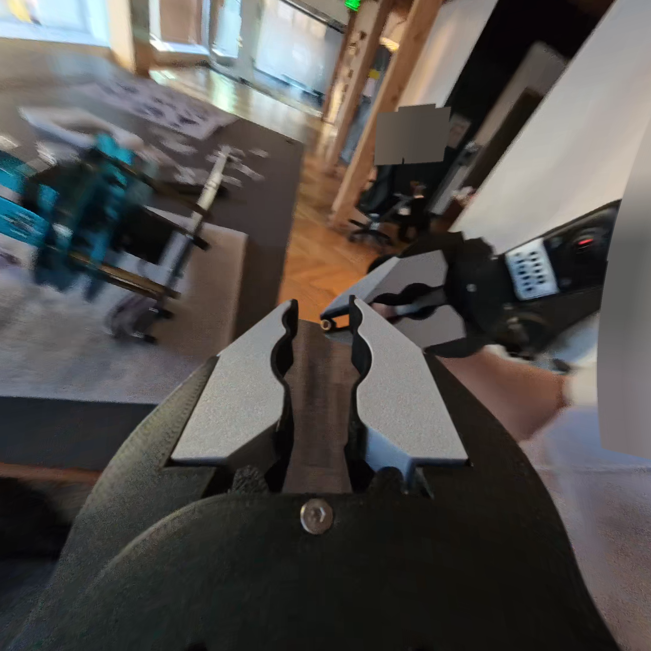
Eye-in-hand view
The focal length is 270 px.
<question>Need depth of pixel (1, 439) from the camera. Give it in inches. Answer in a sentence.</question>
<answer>Pixel (1, 439) appears at a camera distance of 6.9 in.</answer>
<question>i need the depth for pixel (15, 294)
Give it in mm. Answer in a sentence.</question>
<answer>The z-distance from the camera to pixel (15, 294) is 241 mm.</answer>
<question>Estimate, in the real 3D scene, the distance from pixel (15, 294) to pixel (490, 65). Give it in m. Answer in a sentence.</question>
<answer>The distance of pixel (15, 294) from pixel (490, 65) is about 6.102 m.</answer>
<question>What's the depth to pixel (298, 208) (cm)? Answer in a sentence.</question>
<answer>The z-distance from the camera to pixel (298, 208) is 339.3 cm.</answer>
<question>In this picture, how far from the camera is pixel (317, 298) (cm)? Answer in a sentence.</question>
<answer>The camera sees pixel (317, 298) at a depth of 218.8 cm.</answer>
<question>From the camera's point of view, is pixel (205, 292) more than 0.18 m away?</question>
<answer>yes</answer>
